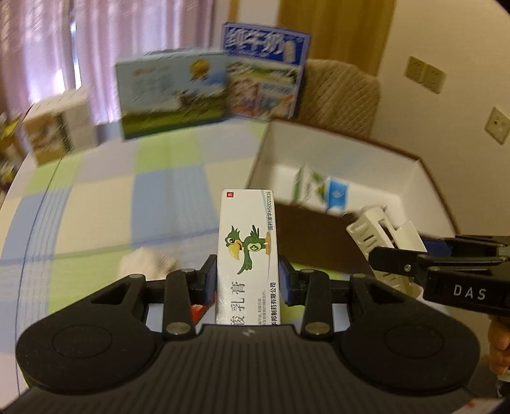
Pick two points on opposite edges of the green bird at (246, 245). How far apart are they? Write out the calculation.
Actual span ≈ 2.7 cm
Endpoints: (230, 252), (270, 236)
Apparent span = √((270 - 230)² + (252 - 236)²) = 43 px
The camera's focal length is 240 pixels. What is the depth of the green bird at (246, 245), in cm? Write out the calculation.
Depth = focal length × actual span / apparent span = 240 × 2.7 / 43 = 15.1 cm
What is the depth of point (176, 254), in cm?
33.3
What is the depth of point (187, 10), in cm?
99.6
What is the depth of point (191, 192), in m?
0.427
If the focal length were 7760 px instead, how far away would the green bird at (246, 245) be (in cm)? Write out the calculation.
Depth = focal length × actual span / apparent span = 7760 × 2.7 / 43 = 487.3 cm
